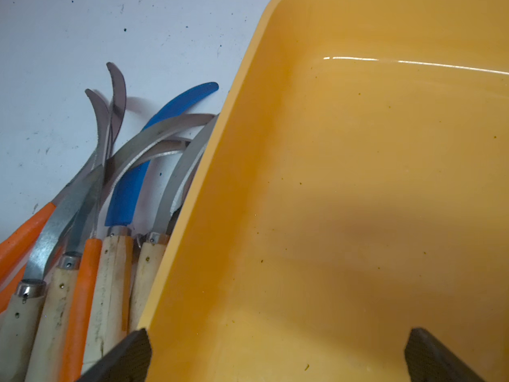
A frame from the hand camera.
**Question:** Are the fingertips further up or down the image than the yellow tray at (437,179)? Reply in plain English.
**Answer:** In the image, the fingertips appear further down.

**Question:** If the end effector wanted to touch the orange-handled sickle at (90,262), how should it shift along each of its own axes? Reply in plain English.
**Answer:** Shift 0.14 m left, 0.05 m down and 0.09 m forward.

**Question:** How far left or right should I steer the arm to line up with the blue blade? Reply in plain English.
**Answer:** 0.14 m left.

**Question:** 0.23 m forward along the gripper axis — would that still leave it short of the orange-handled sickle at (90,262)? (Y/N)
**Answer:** N

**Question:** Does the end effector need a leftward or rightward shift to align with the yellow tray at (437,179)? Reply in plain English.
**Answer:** Right!

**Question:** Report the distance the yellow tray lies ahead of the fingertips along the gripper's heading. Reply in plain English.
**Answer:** Approx. 0.12 m.

